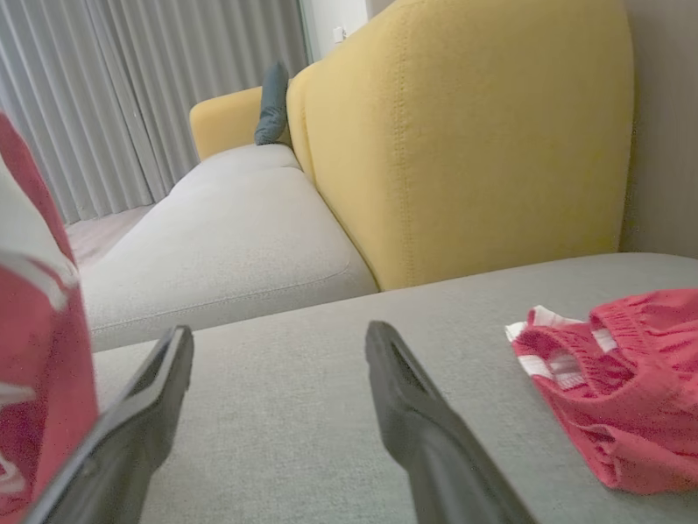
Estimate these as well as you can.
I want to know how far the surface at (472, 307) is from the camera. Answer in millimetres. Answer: 409
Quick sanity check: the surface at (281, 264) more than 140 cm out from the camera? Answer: No.
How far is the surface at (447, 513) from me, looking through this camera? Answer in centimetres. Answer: 6.6
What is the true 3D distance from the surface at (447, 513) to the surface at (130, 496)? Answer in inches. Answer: 2.0
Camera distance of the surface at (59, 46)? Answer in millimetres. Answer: 3114
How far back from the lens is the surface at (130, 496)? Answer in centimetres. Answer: 6.4
